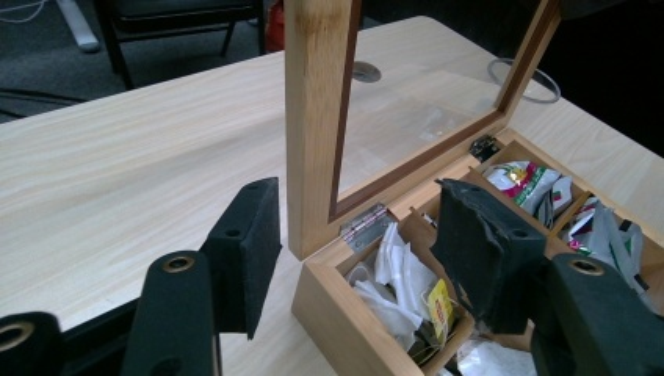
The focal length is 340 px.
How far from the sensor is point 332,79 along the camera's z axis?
136mm

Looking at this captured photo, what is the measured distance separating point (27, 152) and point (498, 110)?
39.2 cm

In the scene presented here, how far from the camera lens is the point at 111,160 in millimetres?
289

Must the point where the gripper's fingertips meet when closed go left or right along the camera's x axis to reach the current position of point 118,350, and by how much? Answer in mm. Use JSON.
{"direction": "left", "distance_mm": 49}

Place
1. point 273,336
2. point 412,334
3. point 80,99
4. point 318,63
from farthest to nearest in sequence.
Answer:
point 80,99 → point 273,336 → point 412,334 → point 318,63

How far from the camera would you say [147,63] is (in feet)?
4.404

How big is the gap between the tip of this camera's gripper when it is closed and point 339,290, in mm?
76

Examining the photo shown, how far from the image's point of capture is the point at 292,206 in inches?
6.76

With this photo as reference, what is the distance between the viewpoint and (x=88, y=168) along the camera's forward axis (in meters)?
0.279

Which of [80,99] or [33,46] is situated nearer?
[80,99]

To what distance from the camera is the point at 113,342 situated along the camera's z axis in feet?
0.207

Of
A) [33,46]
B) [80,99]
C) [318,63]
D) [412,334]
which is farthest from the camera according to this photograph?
[33,46]

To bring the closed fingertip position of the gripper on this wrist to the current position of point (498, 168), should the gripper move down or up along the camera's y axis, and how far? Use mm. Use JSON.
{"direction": "up", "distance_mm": 24}

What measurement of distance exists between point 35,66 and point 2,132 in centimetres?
129.4

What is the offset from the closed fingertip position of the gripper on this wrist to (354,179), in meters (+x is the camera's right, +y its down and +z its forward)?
(0.004, -0.013, 0.087)

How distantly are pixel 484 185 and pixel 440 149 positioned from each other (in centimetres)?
4.4

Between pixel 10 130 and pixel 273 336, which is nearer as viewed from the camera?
pixel 273 336

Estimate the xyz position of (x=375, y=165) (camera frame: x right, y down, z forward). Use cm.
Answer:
(2.6, -1.4, 20.9)

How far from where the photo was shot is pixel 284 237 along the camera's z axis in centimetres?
27.3

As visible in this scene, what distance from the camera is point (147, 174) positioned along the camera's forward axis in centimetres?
28.6

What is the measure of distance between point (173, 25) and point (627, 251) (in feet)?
3.402

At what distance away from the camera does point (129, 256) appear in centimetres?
24.0

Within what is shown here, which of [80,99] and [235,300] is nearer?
[235,300]

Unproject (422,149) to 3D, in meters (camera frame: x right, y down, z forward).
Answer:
(0.060, -0.026, 0.229)

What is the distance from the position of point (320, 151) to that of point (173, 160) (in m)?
0.201

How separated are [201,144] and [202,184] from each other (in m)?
0.048

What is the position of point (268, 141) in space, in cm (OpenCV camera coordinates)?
(-6.3, -4.6, 33.6)
